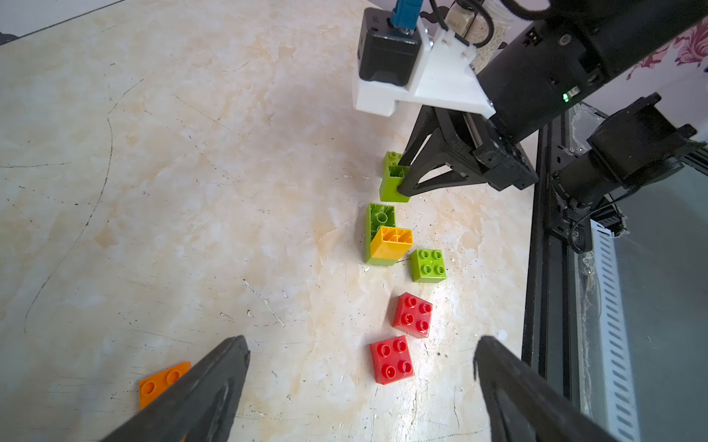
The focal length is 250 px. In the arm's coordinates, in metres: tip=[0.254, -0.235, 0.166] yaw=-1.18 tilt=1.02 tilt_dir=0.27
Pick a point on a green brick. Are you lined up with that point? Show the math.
Green brick: pixel (426, 260)
Going straight down, the gripper lands at: (322, 360)
Error right in the image: about 0.108 m
Error up in the image: about 0.093 m
Image right, in the arm's axes = (cos(yaw), sin(yaw)) = (cos(-1.18), sin(-1.18)) = (0.381, -0.925)
Image up, in the arm's axes = (-sin(yaw), cos(yaw)) = (0.925, 0.381)
Move = error right * image right + error up * image up = 0.108 * (0.381, -0.925) + 0.093 * (0.925, 0.381) = (0.127, -0.064) m
Goal = tip + move = (0.254, -0.235) + (0.127, -0.064) = (0.381, -0.299) m
Length of the move = sqrt(0.127^2 + (-0.064)^2) = 0.142 m
Lined up (within 0.02 m)? 0.142 >= 0.02, so no
